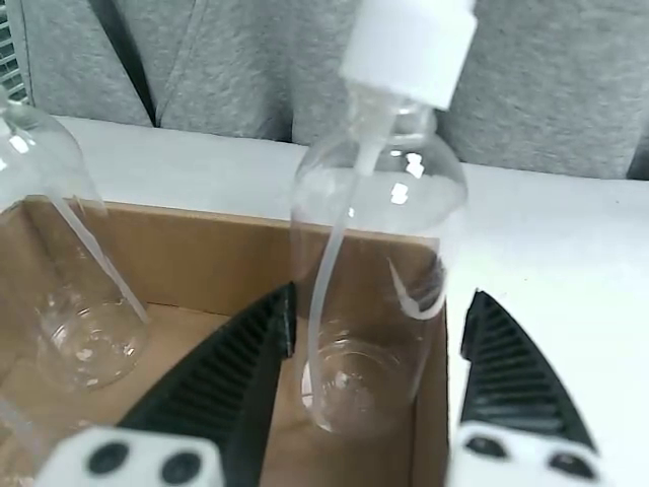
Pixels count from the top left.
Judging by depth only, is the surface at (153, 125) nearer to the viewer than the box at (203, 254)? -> No
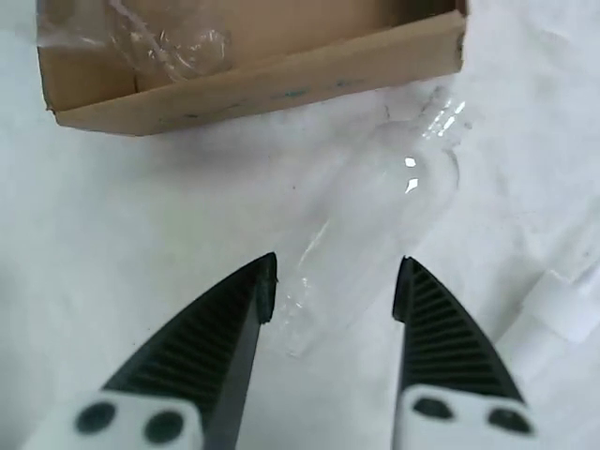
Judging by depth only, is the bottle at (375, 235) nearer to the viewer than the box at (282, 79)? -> No
